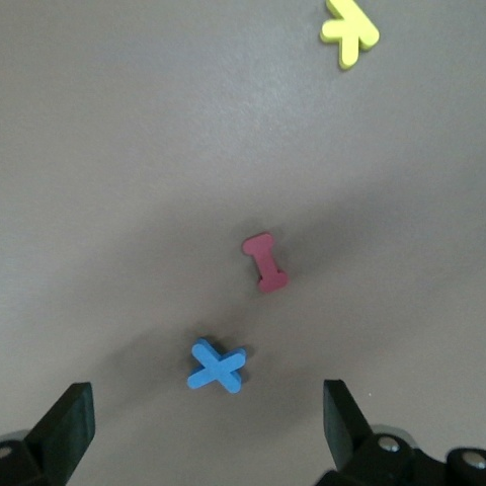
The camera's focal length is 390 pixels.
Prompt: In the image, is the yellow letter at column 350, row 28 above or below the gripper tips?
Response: above

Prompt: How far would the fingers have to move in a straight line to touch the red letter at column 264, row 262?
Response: about 7.9 centimetres

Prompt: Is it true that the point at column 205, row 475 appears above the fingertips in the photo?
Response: no

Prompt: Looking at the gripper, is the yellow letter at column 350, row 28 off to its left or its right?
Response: right

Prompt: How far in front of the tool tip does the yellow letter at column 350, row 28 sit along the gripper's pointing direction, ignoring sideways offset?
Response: about 4.7 centimetres

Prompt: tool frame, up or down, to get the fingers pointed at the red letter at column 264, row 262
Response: up

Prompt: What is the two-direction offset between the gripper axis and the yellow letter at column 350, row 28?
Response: right by 6.9 centimetres, then up by 16.2 centimetres

